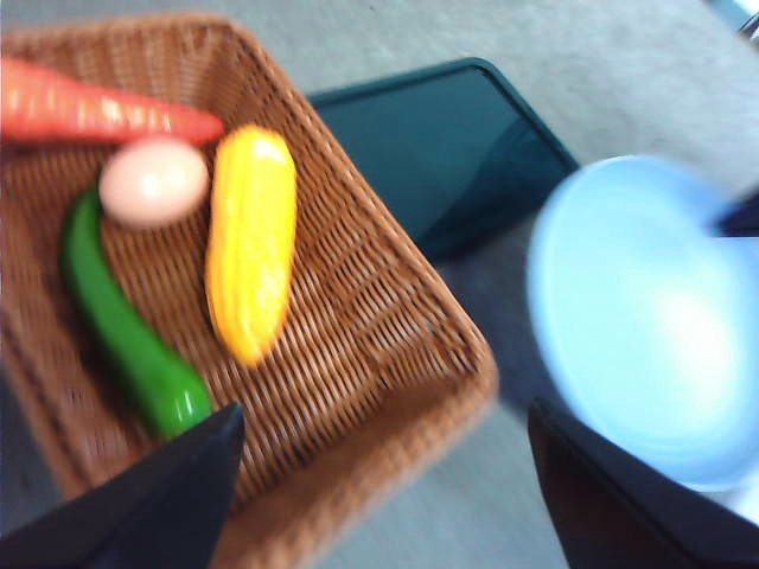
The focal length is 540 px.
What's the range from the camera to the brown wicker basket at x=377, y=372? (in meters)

It's 0.319 meters away.

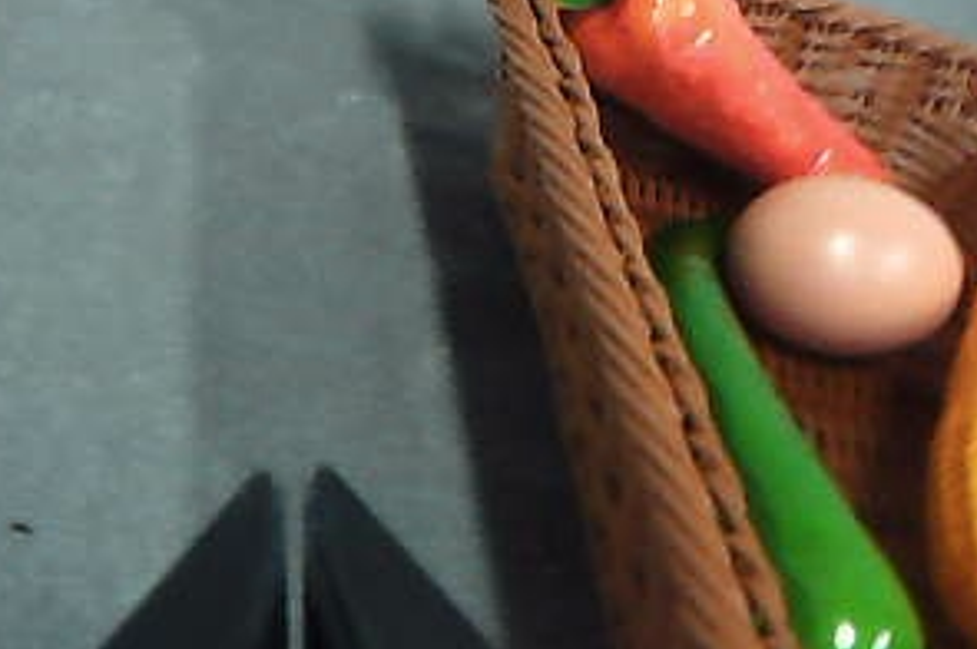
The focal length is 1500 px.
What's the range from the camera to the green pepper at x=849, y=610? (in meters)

It's 0.262 meters away.

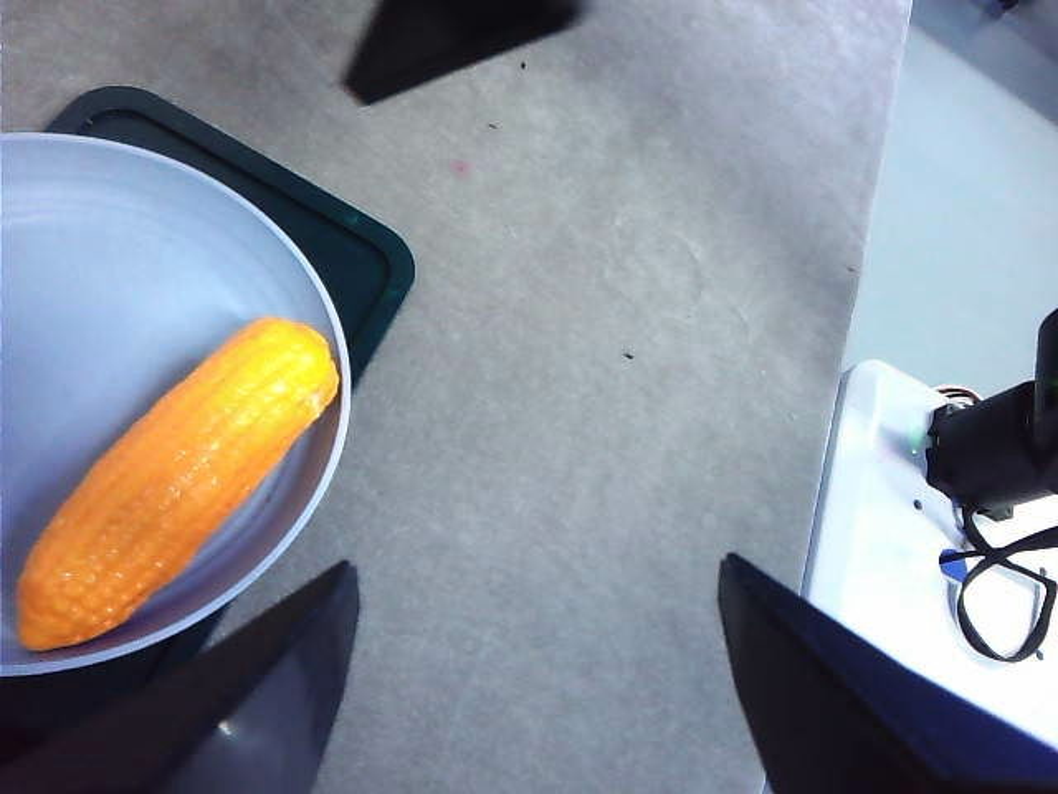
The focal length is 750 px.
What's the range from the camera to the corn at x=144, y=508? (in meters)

It's 0.250 meters away.

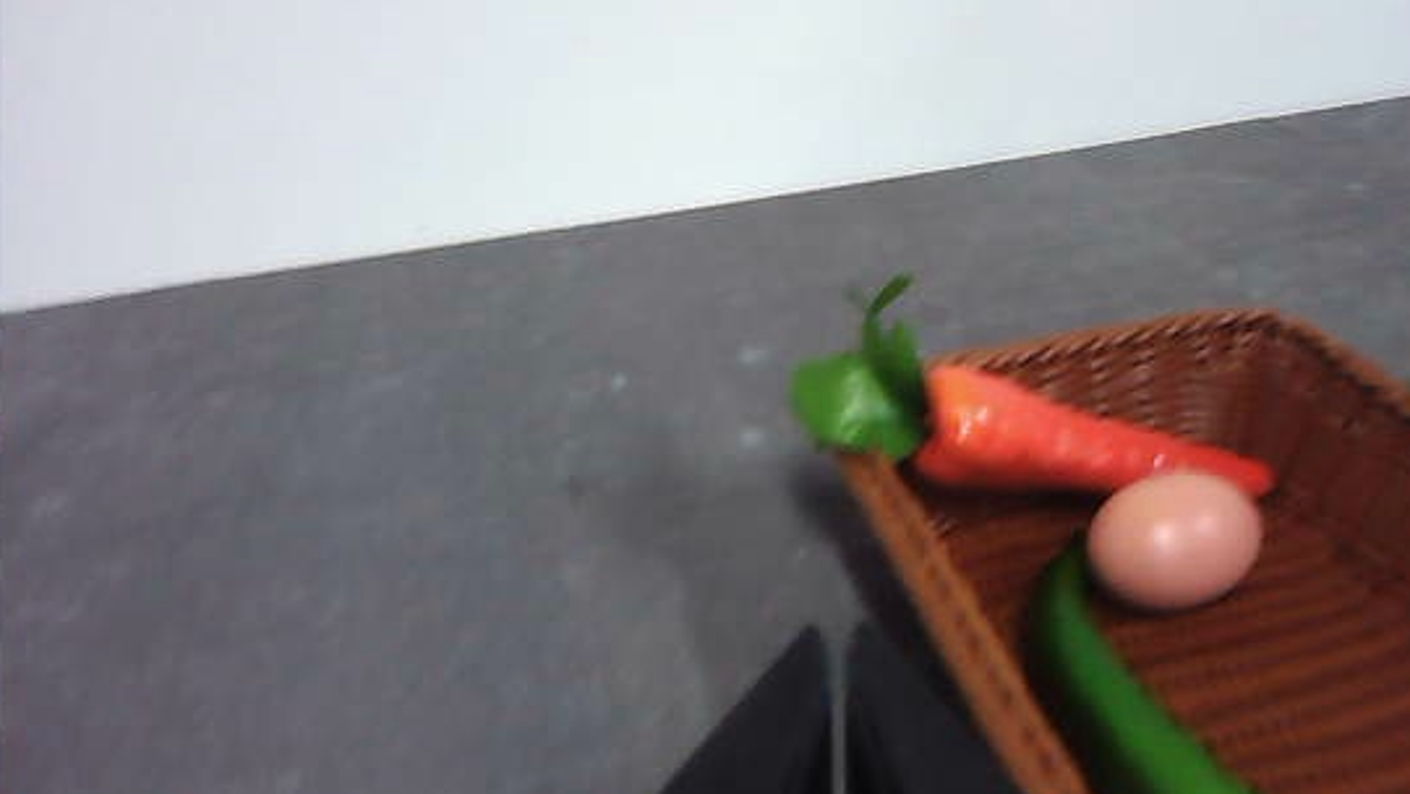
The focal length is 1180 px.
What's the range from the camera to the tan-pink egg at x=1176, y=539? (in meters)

It's 0.376 meters away.

